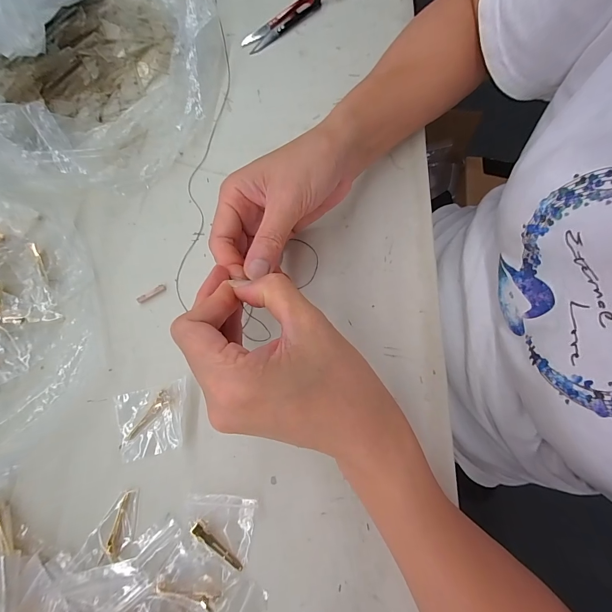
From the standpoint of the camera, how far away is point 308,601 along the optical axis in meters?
0.223

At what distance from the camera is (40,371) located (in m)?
0.264

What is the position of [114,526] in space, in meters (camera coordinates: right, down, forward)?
(-0.133, 0.153, 0.230)

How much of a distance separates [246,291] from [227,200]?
0.077 meters

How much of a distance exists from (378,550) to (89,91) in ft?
1.597

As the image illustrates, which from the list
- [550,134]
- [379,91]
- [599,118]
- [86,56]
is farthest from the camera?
[86,56]

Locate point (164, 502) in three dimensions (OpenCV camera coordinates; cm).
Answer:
(-10.1, 14.0, 23.6)

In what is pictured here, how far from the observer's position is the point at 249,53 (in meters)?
0.360

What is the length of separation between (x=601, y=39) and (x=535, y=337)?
0.192m

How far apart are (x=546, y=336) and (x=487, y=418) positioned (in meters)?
0.126

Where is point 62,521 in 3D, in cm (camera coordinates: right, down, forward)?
(-17.1, 15.2, 23.3)

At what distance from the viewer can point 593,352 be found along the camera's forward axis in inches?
7.90

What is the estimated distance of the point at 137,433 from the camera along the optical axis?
25.0cm

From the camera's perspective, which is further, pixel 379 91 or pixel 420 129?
pixel 420 129

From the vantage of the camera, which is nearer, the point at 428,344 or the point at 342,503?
the point at 342,503

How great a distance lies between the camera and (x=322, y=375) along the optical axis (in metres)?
0.162

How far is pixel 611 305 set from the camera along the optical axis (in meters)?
0.196

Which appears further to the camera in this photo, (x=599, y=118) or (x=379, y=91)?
(x=379, y=91)

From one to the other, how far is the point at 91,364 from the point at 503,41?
0.413 metres

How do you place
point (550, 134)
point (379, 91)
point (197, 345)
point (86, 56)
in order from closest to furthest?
point (197, 345), point (550, 134), point (379, 91), point (86, 56)

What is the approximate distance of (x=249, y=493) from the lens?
0.777ft

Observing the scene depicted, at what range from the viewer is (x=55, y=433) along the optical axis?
250 millimetres

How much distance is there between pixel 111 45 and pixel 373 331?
0.408 metres
